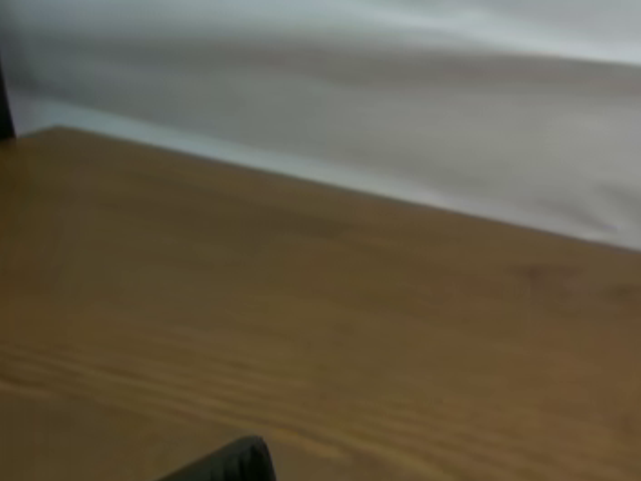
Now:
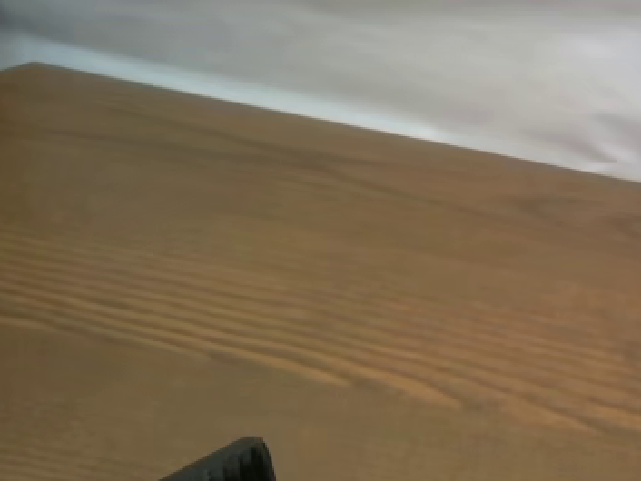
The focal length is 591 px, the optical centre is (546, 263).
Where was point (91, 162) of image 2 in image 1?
[108, 226]
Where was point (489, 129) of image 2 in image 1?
[492, 197]
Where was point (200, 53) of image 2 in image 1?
[218, 120]
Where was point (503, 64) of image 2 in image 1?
[508, 136]
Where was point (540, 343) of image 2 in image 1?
[537, 417]
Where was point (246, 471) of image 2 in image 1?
on the gripper
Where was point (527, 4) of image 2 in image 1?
[532, 82]
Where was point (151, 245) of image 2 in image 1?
[161, 312]
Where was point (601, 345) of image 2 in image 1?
[598, 420]
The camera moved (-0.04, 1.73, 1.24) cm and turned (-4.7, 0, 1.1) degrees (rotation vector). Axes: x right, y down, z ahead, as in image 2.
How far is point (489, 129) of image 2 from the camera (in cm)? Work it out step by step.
Match in image 1: (492, 197)
Lens distortion: small
Corrected for the turn = (492, 197) rotated by (4.7, 0, -1.1) degrees = (490, 148)
Parallax in y = 148 - 129 = 19 px
Pixels from centre = 148 - 263 = -115 px
Depth = (focal length * move down - pixels from centre * move ahead) / parallax = (591 * 1.73 - (-115) * 1.24) / 19 = (1022.43 - (-142.6)) / 19 = 1165.03 / 19 = 61.3 cm
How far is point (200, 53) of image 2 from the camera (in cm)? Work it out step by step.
Match in image 1: (218, 120)
Lens distortion: small
Corrected for the turn = (218, 120) rotated by (4.7, 0, -1.1) degrees = (207, 74)
Parallax in y = 74 - 53 = 21 px
Pixels from centre = 74 - 263 = -189 px
Depth = (focal length * move down - pixels from centre * move ahead) / parallax = (591 * 1.73 - (-189) * 1.24) / 21 = (1022.43 - (-234.36)) / 21 = 1256.79 / 21 = 59.8 cm
